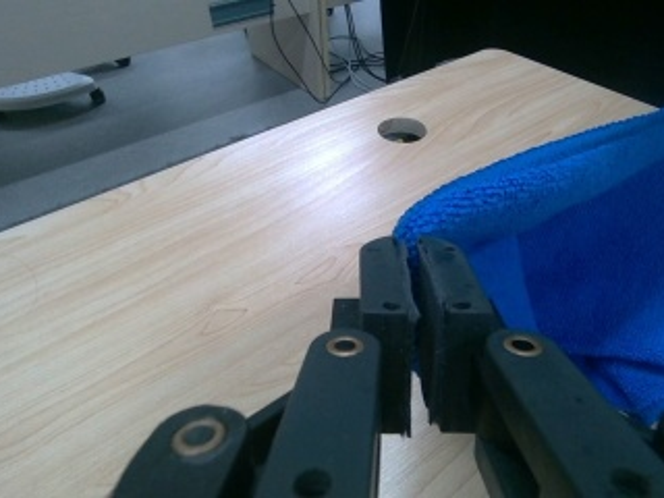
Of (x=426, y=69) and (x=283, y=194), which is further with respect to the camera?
(x=426, y=69)

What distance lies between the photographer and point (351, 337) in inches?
2.89

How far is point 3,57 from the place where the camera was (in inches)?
46.06

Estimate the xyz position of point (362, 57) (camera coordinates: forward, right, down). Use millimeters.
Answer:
(1946, 133, -833)

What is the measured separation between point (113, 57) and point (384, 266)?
4.866 feet

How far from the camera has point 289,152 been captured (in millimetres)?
430

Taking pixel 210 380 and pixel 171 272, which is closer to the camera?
pixel 210 380

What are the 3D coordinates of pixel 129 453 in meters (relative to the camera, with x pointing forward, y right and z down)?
(0.237, -0.103, 0.105)

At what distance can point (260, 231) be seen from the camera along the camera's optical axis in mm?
353

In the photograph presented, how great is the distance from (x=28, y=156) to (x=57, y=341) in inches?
60.08

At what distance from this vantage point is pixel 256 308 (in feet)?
0.984

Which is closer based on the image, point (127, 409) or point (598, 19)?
point (127, 409)

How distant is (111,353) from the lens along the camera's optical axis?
0.281 m

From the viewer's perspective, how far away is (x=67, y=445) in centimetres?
24.2

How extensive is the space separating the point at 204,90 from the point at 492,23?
111.5cm

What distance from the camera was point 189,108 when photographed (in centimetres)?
172.1

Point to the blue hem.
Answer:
[586,187]

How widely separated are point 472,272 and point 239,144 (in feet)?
1.284
